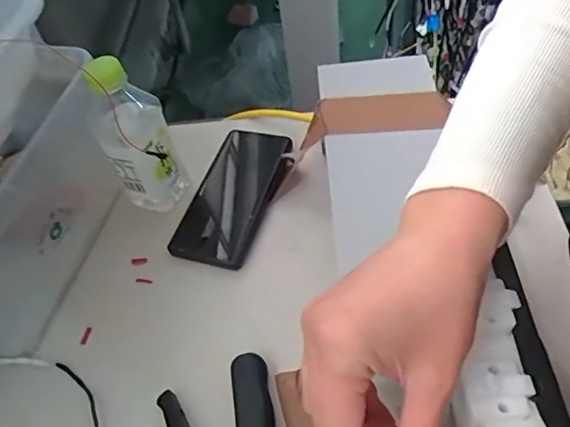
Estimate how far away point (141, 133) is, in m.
0.44
